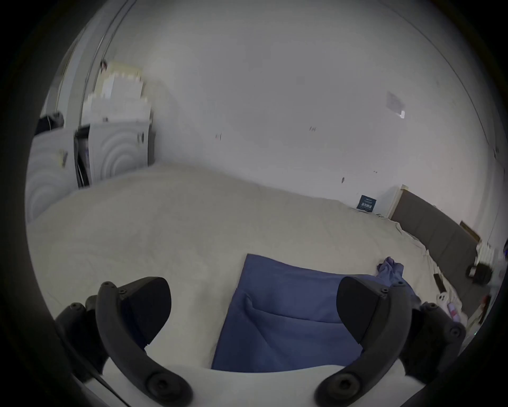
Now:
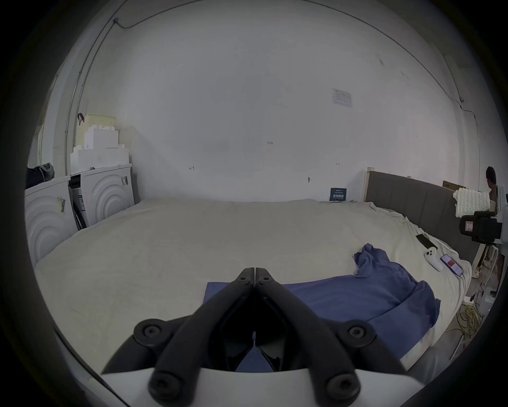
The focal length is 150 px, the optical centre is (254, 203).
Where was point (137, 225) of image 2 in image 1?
[144, 192]
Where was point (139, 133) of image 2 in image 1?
[166, 89]
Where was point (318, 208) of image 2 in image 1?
[345, 213]
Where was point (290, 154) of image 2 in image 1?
[330, 147]
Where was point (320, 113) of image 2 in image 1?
[370, 112]
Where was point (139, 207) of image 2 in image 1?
[151, 170]
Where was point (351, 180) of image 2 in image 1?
[383, 193]
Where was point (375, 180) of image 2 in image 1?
[406, 201]
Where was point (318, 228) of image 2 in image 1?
[349, 241]
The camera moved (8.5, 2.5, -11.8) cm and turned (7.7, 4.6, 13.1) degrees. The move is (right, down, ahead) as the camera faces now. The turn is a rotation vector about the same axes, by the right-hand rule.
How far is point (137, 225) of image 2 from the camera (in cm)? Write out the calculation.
Match in image 1: (144, 192)
Lens distortion: too large to triangulate
Depth ≈ 62.0 cm
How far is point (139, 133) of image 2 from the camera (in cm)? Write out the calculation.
Match in image 1: (166, 89)
Lens distortion: too large to triangulate
Depth ≈ 104.0 cm
